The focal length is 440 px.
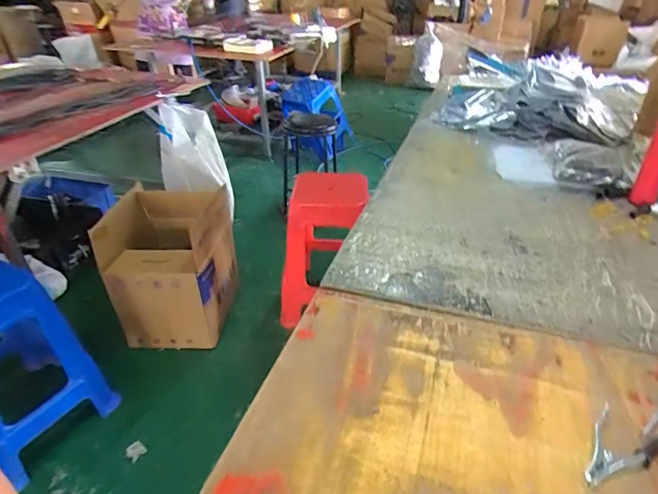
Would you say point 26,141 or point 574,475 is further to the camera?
point 26,141

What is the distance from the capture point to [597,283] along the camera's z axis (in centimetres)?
84.5

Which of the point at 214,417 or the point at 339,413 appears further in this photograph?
the point at 214,417

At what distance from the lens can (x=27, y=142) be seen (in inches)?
58.12

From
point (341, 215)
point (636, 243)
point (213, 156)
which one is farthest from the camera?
point (213, 156)

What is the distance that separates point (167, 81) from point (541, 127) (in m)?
1.55

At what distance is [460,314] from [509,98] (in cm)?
117.6

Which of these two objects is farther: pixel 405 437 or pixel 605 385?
pixel 605 385

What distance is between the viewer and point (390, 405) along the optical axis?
0.63 metres

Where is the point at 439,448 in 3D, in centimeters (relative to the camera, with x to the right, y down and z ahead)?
(14.5, 26.3, 56.8)

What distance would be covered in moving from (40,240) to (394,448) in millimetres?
2145

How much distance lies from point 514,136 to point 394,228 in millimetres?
774

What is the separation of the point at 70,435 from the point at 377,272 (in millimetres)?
1158

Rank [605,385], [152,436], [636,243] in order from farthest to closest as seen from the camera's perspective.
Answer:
[152,436] → [636,243] → [605,385]

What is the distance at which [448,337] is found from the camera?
73.7 cm

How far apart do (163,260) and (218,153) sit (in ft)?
1.94

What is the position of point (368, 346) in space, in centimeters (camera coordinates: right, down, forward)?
(6.6, 16.3, 72.5)

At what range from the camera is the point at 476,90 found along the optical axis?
171.3 centimetres

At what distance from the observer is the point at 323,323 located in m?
0.77

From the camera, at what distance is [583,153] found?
4.069 ft

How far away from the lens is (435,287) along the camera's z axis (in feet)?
2.76

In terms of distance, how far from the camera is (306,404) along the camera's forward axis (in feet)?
2.07

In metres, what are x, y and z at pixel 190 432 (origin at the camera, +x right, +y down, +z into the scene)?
(-0.436, 0.590, 1.452)
